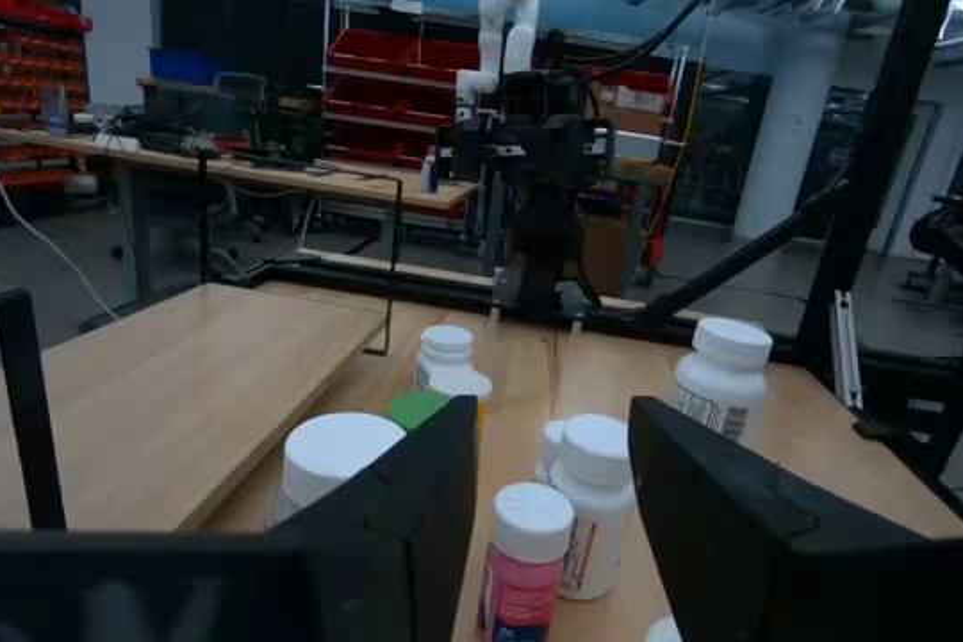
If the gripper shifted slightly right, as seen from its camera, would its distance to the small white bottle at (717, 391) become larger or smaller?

smaller

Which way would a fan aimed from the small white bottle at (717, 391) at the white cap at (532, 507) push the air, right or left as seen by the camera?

left

